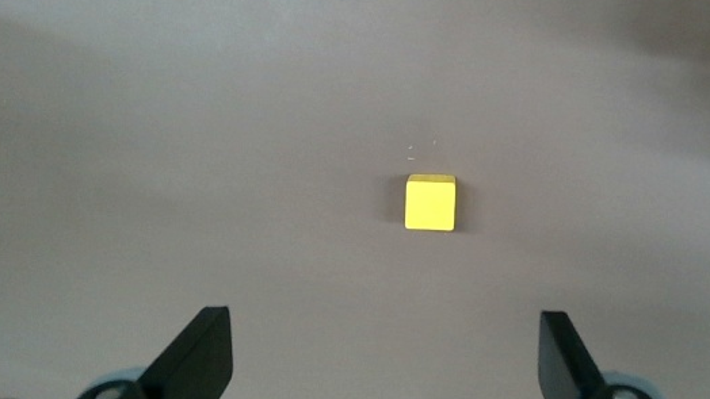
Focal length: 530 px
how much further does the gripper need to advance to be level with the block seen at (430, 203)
363 mm
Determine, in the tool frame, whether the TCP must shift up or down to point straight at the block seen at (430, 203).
down
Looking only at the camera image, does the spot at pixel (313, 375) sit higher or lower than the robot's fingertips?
lower
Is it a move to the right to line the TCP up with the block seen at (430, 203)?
yes
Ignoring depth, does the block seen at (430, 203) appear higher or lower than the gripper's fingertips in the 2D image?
higher
